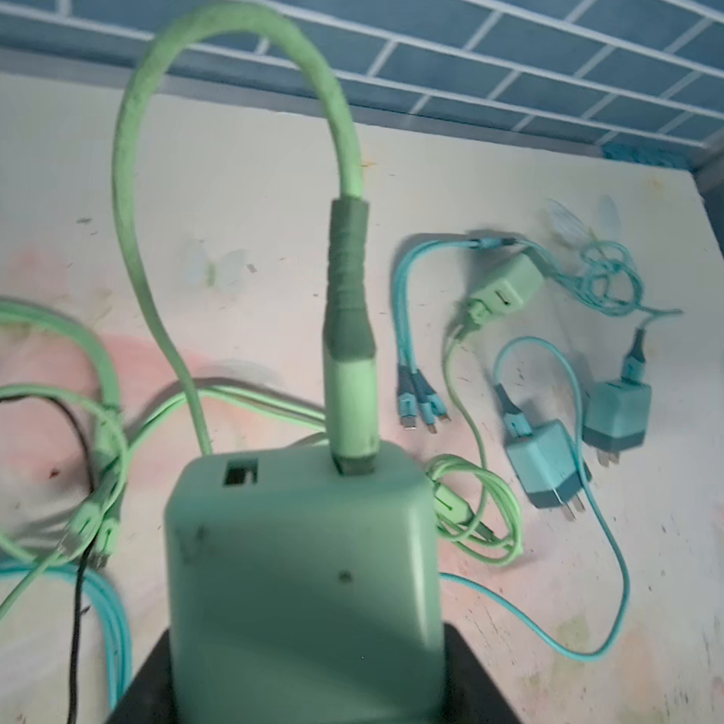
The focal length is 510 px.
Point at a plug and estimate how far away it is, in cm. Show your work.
Location: (513, 281)
Edges: (474, 322), (535, 263)
Size in the image = sqrt((535 - 474)**2 + (322 - 263)**2) = 85 px
Real size ~ 5.8 cm
Depth = focal length * real size / size in the image = 510 * 5.8 / 85 = 34.8 cm
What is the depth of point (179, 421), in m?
0.28
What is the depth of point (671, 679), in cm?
37.3
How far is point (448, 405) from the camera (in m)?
0.36
